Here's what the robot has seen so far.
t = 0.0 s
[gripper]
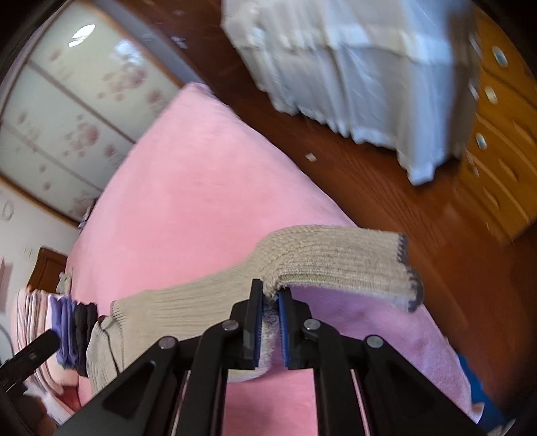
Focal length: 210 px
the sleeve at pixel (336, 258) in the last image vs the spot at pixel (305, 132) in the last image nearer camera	The sleeve at pixel (336, 258) in the last image.
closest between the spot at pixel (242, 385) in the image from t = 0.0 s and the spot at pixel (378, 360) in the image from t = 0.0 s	The spot at pixel (378, 360) in the image from t = 0.0 s.
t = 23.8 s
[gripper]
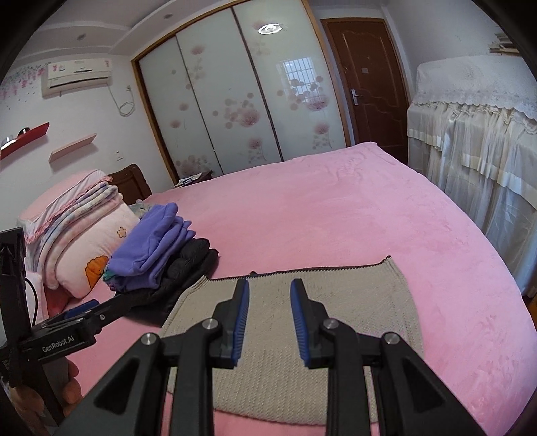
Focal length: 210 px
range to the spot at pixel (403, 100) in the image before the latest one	16.7 inches.
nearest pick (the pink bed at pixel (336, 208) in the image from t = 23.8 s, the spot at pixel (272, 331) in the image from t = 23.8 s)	The spot at pixel (272, 331) in the image from t = 23.8 s.
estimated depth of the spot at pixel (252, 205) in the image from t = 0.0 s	11.7 inches.
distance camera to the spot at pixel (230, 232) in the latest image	28.6 inches.
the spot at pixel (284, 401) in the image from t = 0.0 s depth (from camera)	6.7 inches.
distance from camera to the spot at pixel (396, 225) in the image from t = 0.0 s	25.8 inches.
